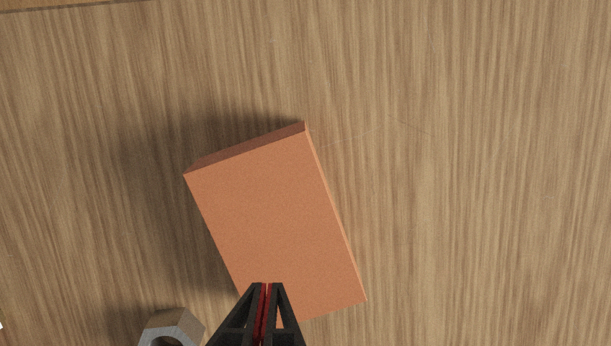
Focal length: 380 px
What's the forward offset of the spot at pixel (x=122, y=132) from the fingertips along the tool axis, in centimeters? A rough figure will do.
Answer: 8 cm
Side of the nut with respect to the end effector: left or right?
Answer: left
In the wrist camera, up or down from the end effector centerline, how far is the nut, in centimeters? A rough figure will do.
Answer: down by 7 cm
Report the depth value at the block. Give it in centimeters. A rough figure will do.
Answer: 18 cm
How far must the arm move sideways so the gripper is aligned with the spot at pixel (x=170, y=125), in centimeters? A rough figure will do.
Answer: left by 6 cm
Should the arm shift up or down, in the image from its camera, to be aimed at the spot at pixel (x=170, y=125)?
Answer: up
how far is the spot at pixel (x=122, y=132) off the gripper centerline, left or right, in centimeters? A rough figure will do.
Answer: left by 8 cm
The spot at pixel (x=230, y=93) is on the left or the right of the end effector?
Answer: left
